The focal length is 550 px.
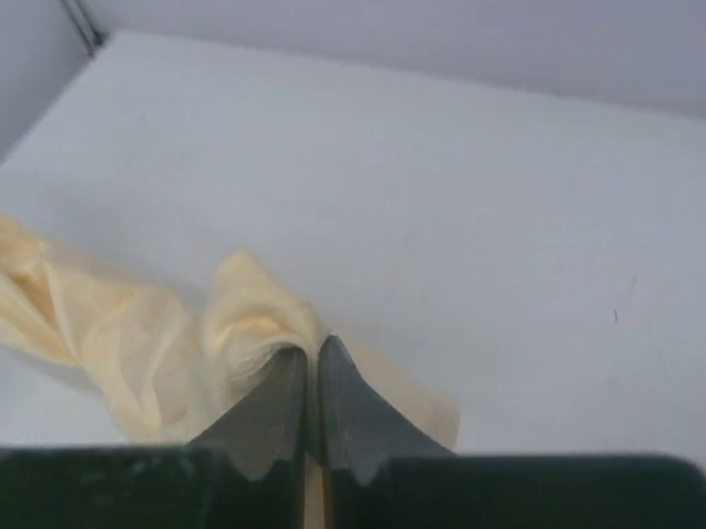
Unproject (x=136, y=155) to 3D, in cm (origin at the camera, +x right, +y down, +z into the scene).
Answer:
(-29.2, -14.8, 73.5)

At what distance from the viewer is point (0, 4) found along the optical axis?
0.769 m

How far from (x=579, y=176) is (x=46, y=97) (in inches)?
32.31

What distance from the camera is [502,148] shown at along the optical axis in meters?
0.692

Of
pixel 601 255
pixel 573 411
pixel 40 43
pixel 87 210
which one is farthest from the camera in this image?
pixel 40 43

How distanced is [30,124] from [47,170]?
0.668 feet

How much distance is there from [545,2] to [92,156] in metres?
0.593

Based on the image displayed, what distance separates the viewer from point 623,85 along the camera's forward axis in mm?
664

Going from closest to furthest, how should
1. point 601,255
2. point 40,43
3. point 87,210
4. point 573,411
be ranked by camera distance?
point 573,411 → point 601,255 → point 87,210 → point 40,43

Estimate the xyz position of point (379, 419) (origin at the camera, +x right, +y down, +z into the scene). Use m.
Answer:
(0.004, 0.025, 0.088)

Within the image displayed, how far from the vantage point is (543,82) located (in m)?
0.698

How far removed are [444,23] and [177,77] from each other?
1.310ft

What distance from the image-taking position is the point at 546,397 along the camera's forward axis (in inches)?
19.93

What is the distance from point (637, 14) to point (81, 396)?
69.2 cm

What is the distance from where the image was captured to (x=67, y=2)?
0.860 m

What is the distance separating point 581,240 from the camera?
606 mm

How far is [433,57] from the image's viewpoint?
2.387ft

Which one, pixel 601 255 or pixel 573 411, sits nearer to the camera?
pixel 573 411

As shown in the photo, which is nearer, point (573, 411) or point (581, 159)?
point (573, 411)

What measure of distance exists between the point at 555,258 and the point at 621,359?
124 mm

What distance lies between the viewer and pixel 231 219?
658 millimetres

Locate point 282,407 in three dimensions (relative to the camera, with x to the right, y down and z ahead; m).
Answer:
(-0.012, 0.024, 0.093)

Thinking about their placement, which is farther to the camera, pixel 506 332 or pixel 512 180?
pixel 512 180
